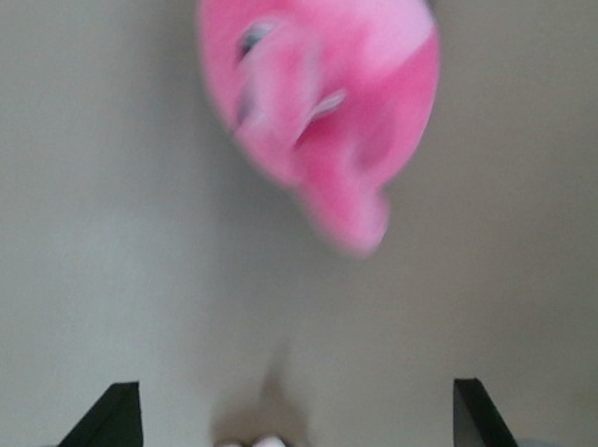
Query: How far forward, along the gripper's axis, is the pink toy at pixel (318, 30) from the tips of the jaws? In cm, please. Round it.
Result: About 13 centimeters
